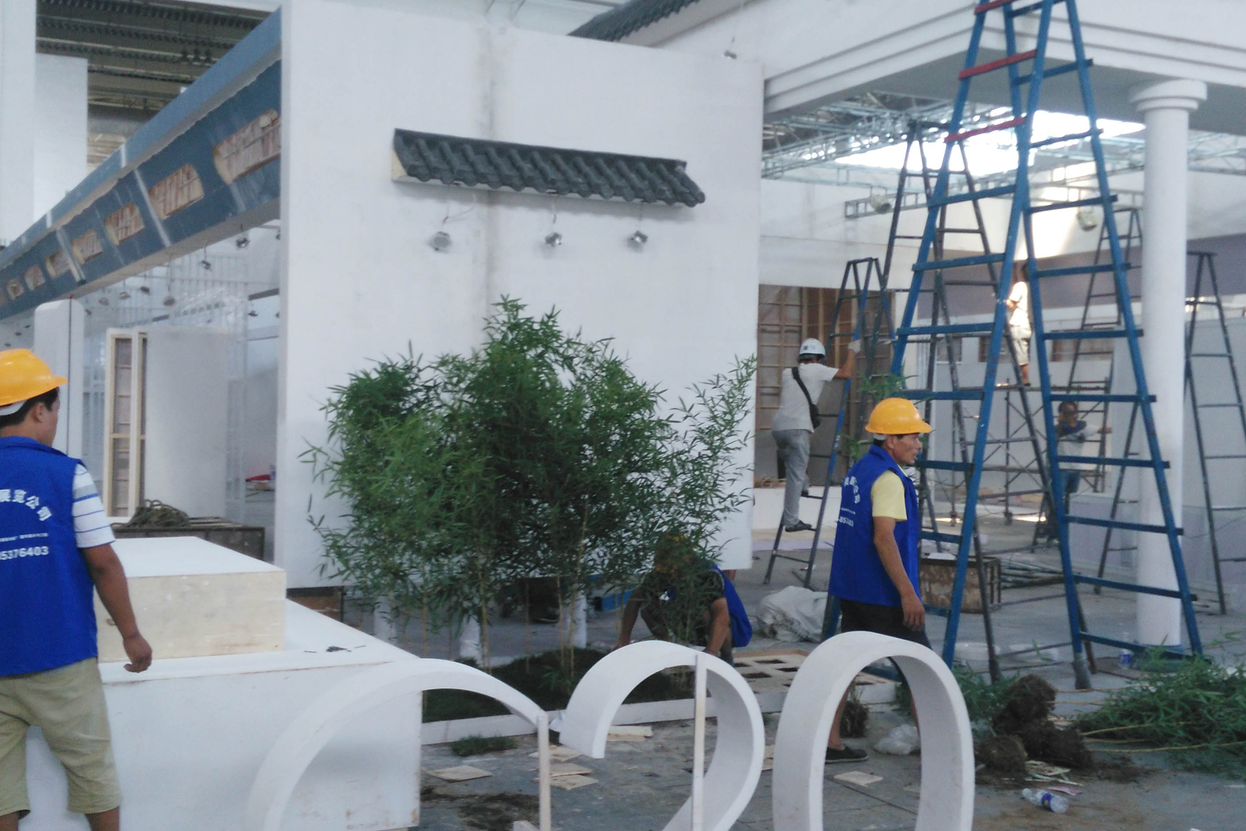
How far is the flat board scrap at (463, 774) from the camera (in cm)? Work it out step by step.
Opposite edges: (426, 770), (491, 774)
True span ≈ 28.6 cm
Apparent span = √((491 − 426)² + (774 − 770)²) = 65 px
Focal length ≈ 1320 px
Distance = focal length × true span ÷ apparent span = 1320 × 28.6 ÷ 65 = 580.8 cm
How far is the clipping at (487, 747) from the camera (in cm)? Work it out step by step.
Opposite edges: (450, 749), (516, 739)
True span ≈ 31.2 cm
Apparent span = √((516 − 450)² + (749 − 739)²) = 67 px
Distance = focal length × true span ÷ apparent span = 1320 × 31.2 ÷ 67 = 614.7 cm
